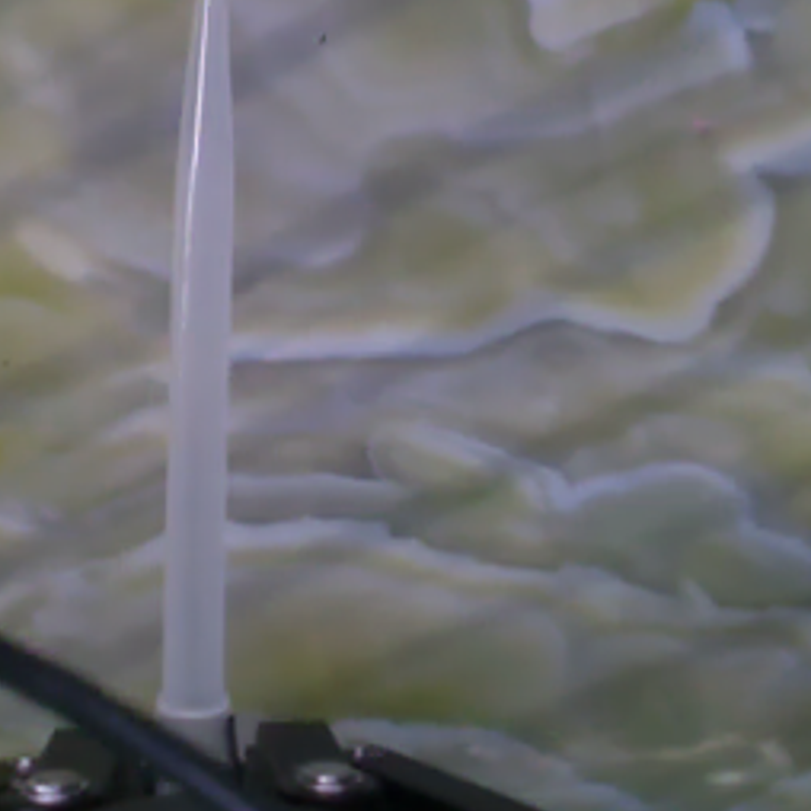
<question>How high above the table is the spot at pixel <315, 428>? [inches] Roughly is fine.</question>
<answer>roughly 0 in</answer>
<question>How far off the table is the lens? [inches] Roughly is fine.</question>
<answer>roughly 11 in</answer>
